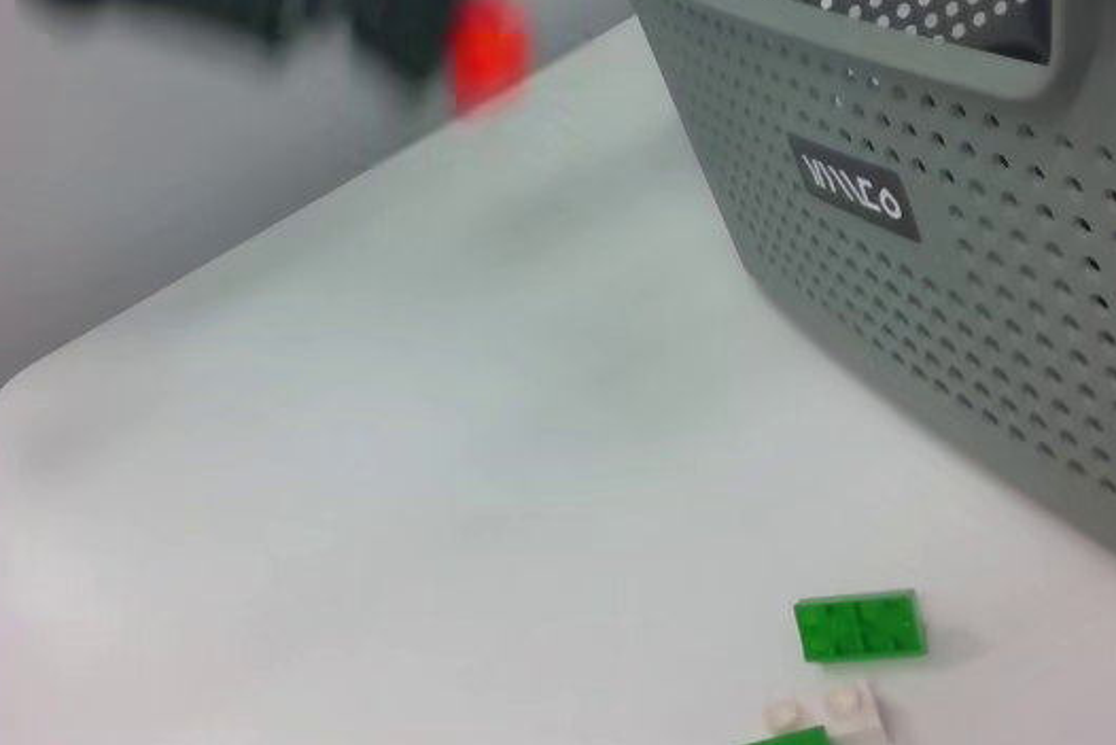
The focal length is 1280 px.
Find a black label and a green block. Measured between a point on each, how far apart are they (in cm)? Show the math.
Black label: at (845, 181), depth ≈ 35.9 cm
Green block: at (864, 627), depth ≈ 35.4 cm
Gap in the image plane ≈ 12.3 cm
Depth gap = 35.9 − 35.4 = 0.5 cm
Total distance = √(gap in the image plane² + depth gap²) = √(12.3² + 0.5²) = 12.3 cm
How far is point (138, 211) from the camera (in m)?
0.832
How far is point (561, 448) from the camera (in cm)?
48.8
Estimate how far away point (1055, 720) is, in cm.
31.5
